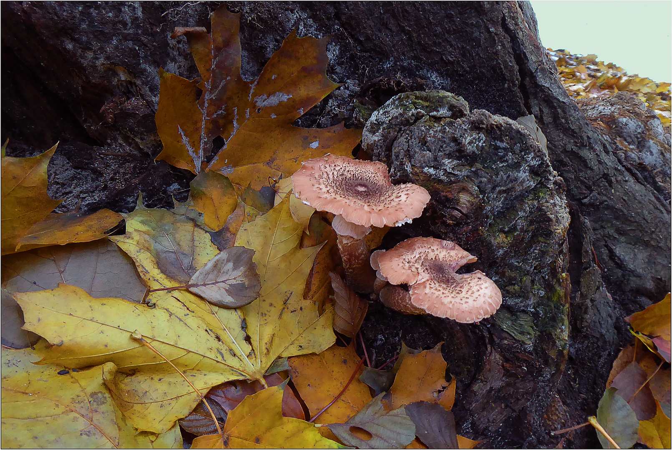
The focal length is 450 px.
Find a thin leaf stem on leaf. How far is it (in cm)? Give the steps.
Position in the image: (152, 348)
Edges: (136, 330), (223, 438)
Apparent span = √((223 − 136)² + (438 − 330)²) = 139 px
True span ≈ 6.2 cm
Depth = focal length × true span ÷ apparent span = 450 × 6.2 ÷ 139 = 20.1 cm
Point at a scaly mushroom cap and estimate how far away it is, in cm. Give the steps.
Position in the image: (357, 191)
Edges: (291, 175), (423, 209)
Apparent span = √((423 − 291)² + (209 − 175)²) = 136 px
True span ≈ 6.6 cm
Depth = focal length × true span ÷ apparent span = 450 × 6.6 ÷ 136 = 21.8 cm
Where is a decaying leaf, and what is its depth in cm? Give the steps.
Position in the image: (247, 108)
Edges: (160, 102), (359, 132)
Apparent span = √((359 − 160)² + (132 − 102)²) = 201 px
True span ≈ 11.9 cm
Depth = focal length × true span ÷ apparent span = 450 × 11.9 ÷ 201 = 26.6 cm
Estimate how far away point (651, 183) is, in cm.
34.1
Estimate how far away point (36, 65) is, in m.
0.268
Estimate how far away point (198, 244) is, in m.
0.235
